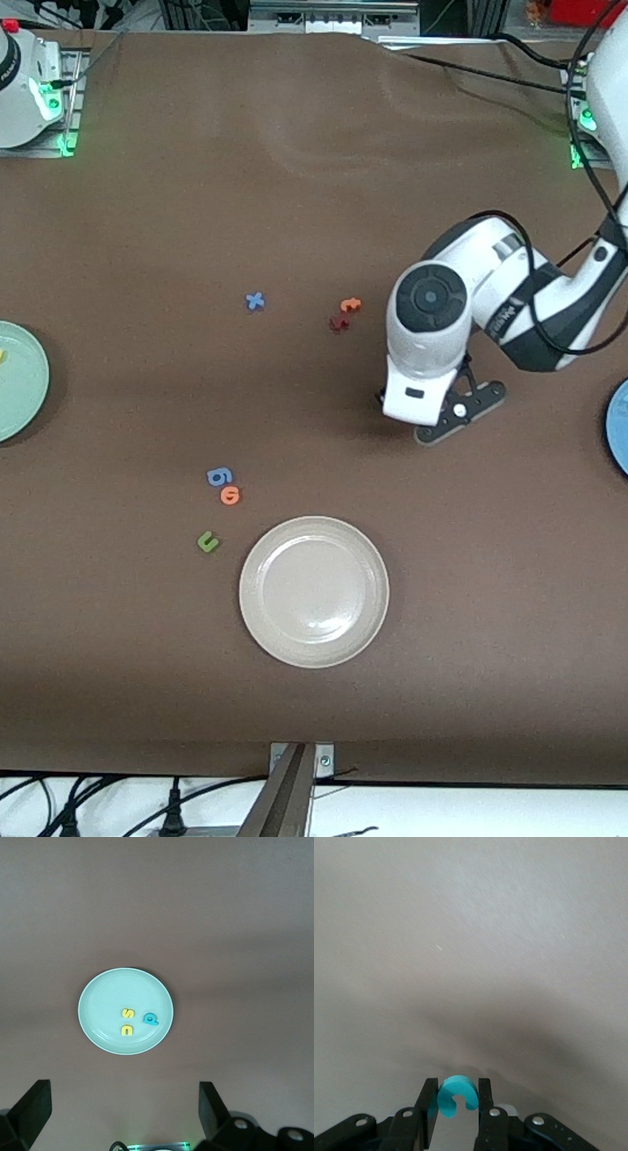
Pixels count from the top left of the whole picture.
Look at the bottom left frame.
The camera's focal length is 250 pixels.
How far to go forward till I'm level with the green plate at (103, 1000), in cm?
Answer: 37.8
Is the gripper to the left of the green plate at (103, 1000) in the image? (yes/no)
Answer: no
